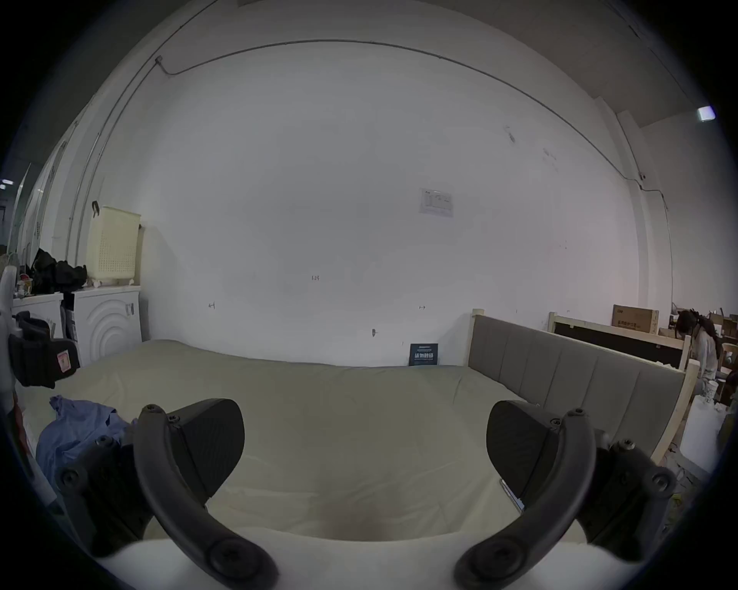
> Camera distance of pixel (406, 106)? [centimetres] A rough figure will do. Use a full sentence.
From the lens, pixel (406, 106) is about 114 cm away.
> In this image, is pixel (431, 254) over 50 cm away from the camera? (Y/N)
Y
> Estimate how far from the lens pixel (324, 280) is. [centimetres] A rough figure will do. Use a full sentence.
Pixel (324, 280) appears at a camera distance of 116 cm.
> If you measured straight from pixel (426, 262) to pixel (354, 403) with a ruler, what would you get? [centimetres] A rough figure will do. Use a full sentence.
The actual distance between pixel (426, 262) and pixel (354, 403) is close to 85 cm.
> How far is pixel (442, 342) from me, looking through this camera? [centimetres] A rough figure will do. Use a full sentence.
In this image, the depth of pixel (442, 342) is roughly 126 cm.
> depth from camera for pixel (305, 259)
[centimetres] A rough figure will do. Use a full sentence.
Seen from the camera, pixel (305, 259) lies at a depth of 114 cm.
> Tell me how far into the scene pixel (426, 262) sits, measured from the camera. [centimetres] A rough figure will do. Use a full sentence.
Measured from the camera, pixel (426, 262) is 122 cm away.
